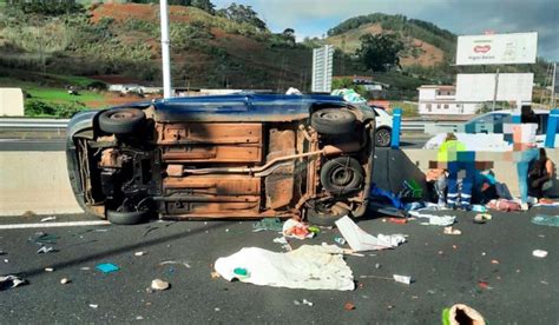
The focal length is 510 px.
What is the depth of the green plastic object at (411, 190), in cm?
754.7
